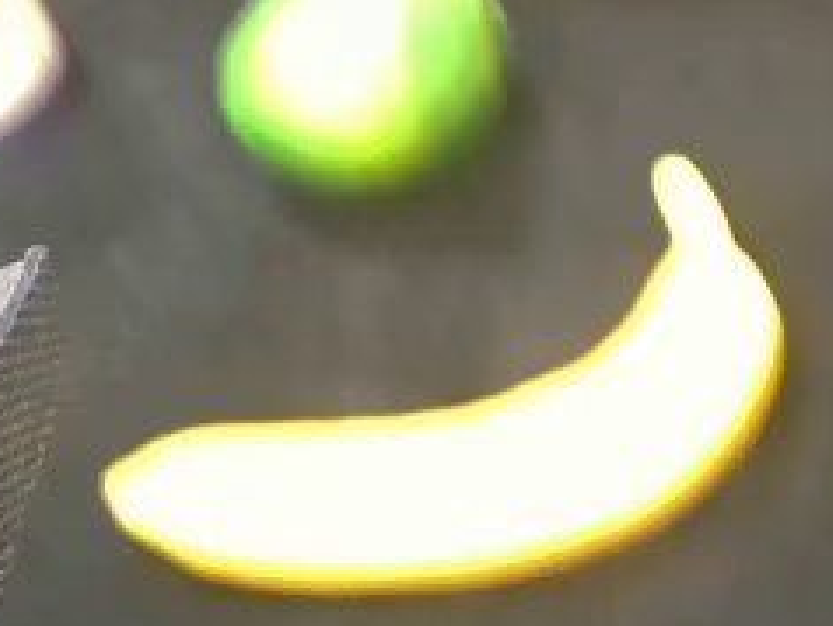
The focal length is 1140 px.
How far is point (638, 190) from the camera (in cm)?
33.6
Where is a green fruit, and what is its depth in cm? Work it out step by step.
Location: (362, 71)
Edge pixels: (236, 134), (496, 4)
Size in pixels = sqrt((496 - 236)^2 + (134 - 4)^2) = 291 px
Real size ≈ 8.2 cm
Depth = focal length * real size / size in pixels = 1140 * 8.2 / 291 = 32.1 cm
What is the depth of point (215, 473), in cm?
29.3
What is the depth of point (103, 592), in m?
0.31
